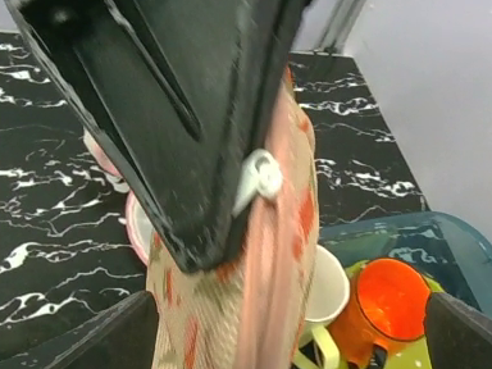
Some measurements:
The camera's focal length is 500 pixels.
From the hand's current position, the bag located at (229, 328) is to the left.
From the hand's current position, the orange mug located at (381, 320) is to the right.
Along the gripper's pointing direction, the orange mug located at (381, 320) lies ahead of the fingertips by 0.166 meters.
